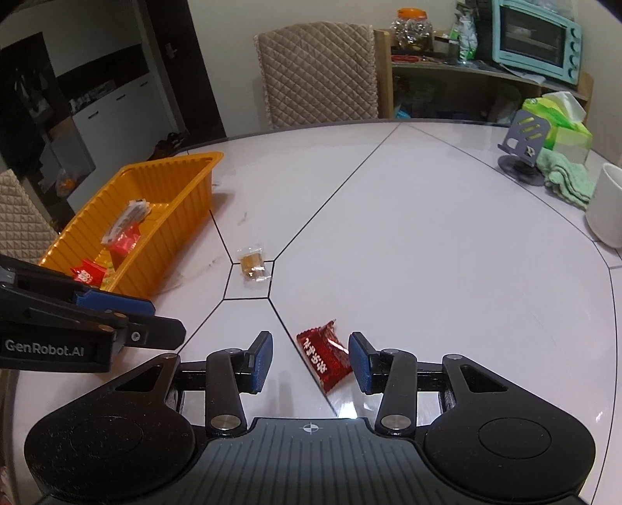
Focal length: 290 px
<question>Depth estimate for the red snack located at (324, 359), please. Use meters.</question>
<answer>0.200 m</answer>
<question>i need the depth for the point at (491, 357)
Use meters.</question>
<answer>0.189 m</answer>
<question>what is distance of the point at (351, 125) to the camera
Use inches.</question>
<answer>19.5 in</answer>
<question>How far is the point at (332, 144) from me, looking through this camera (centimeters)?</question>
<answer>44.9 cm</answer>
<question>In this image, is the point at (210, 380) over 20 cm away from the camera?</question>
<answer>no</answer>
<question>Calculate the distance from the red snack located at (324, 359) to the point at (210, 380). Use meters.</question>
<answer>0.135 m</answer>
